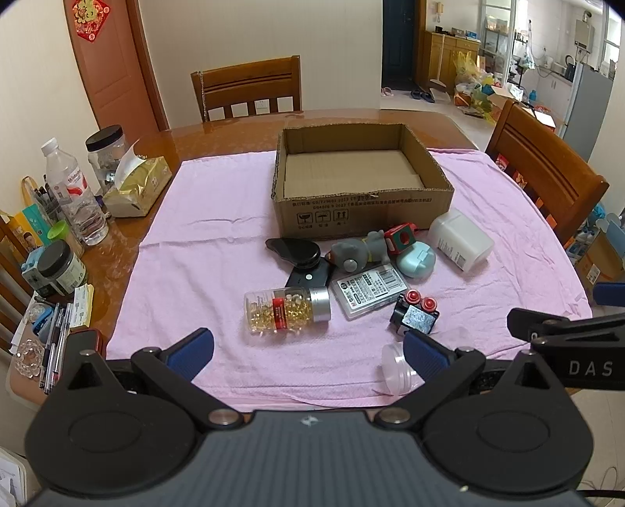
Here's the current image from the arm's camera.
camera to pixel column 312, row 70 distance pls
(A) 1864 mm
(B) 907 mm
(A)
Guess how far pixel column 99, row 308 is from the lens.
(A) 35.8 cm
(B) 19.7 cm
(A)
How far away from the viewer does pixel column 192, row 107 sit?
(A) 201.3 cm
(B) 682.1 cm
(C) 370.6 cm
(A)
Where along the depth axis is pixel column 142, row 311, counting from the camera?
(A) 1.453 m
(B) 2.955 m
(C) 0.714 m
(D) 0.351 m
(D)
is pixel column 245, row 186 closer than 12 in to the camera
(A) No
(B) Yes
(A)
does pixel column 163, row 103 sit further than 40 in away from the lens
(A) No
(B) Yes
(B)
